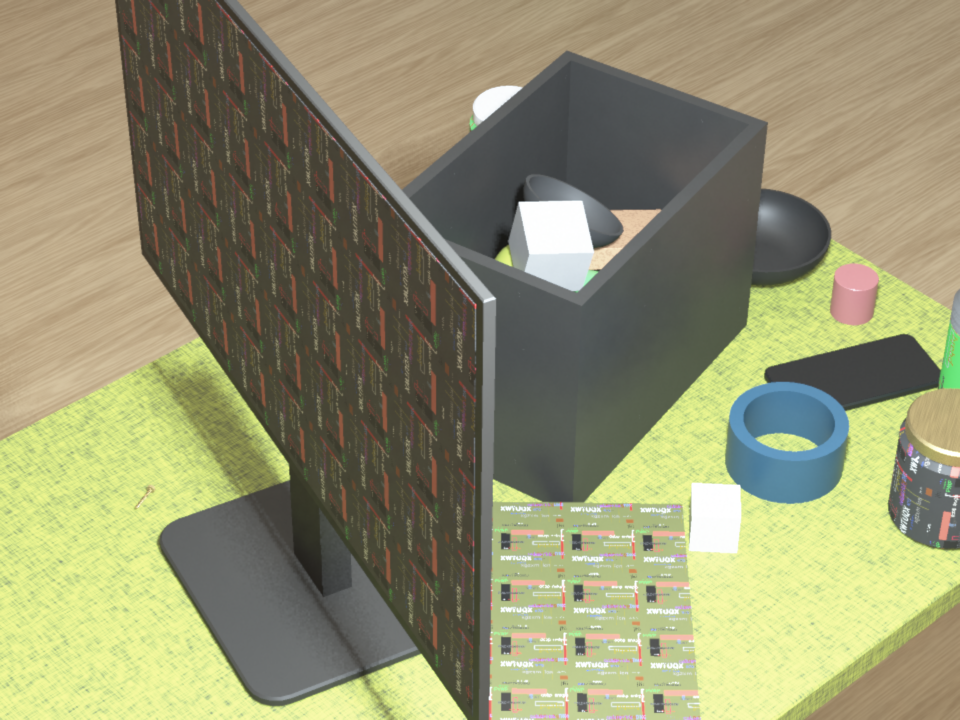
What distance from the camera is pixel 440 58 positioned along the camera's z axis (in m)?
3.78

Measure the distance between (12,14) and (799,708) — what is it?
246.0cm

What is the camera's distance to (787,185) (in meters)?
3.52

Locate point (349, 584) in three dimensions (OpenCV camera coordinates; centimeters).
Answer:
(-10.3, 17.7, 185.0)

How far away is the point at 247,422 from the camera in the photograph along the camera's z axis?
6.619 ft

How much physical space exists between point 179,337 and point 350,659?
1.49m

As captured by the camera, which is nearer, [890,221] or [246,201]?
[246,201]

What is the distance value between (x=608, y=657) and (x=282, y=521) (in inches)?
11.81

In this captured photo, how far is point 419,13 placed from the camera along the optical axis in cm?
388.1

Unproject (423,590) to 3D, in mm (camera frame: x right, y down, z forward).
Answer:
(-38, 156, 1589)

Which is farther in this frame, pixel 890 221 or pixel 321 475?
pixel 890 221

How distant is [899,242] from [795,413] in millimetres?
1470

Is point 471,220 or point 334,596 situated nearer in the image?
point 334,596

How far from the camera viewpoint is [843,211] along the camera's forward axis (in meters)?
3.47

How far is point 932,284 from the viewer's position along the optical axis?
10.937 feet

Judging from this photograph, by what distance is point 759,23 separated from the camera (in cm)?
386.5

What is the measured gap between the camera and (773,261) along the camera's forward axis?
86.27 inches
